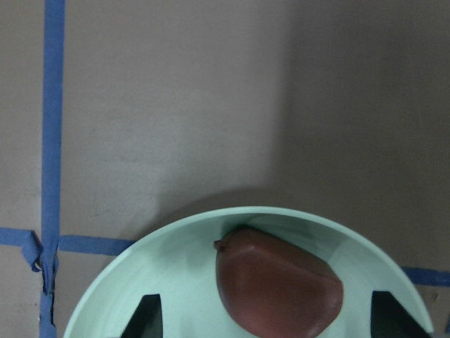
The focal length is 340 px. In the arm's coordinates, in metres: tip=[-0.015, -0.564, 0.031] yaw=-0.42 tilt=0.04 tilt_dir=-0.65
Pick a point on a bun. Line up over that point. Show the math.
Bun: pixel (279, 296)
Where the gripper would land: (263, 302)
Error right in the image: about 0.006 m
Error up in the image: about 0.006 m
Image right, in the arm's axes = (cos(yaw), sin(yaw)) = (cos(-0.42), sin(-0.42)) = (0.913, -0.408)
Image up, in the arm's axes = (-sin(yaw), cos(yaw)) = (0.408, 0.913)
Move = error right * image right + error up * image up = 0.006 * (0.913, -0.408) + 0.006 * (0.408, 0.913) = (0.008, 0.003) m
New position = tip + move = (-0.015, -0.564) + (0.008, 0.003) = (-0.007, -0.561) m
Length of the move = sqrt(0.008^2 + 0.003^2) = 0.009 m
Lined up before the move (within 0.02 m)? 0.009 < 0.02, so yes
